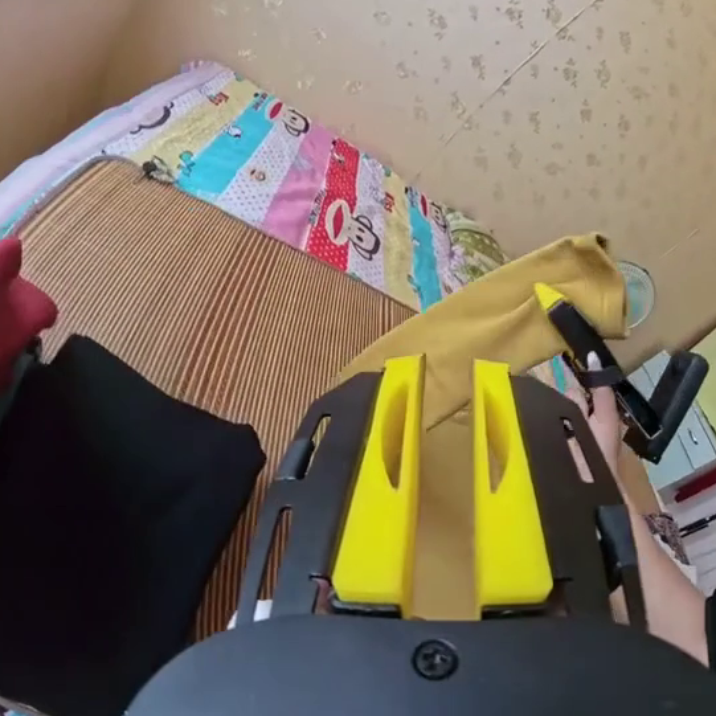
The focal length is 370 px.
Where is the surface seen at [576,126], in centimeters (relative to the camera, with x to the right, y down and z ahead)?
(73.3, -86.1, 103.4)

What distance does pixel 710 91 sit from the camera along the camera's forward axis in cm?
76.1

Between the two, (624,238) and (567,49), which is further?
(624,238)

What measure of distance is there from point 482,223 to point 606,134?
24.25 inches

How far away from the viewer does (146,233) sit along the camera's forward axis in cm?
56.5

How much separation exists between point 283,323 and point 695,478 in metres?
2.473

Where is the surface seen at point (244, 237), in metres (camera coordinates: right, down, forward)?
(-0.222, -0.223, 0.686)

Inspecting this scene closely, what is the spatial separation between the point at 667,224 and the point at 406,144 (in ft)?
4.128

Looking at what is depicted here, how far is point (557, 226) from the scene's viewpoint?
1.369m

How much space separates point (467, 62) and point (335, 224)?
0.732 metres

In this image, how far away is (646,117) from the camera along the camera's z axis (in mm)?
932

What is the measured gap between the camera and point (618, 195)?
3.959ft

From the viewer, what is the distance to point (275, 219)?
2.526ft

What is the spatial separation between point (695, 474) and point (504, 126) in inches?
84.81

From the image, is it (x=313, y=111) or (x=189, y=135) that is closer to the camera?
(x=189, y=135)

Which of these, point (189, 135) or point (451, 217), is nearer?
point (189, 135)

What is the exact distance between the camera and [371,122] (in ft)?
3.758

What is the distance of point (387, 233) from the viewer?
39.09 inches

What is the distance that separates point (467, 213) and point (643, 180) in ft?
2.575

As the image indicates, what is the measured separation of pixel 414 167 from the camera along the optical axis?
1253mm

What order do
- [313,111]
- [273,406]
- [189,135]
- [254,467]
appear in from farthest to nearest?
[313,111] → [189,135] → [273,406] → [254,467]

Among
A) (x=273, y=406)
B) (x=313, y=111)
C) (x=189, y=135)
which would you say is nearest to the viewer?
(x=273, y=406)

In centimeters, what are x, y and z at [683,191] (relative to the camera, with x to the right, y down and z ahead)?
(137.8, -77.9, 111.5)
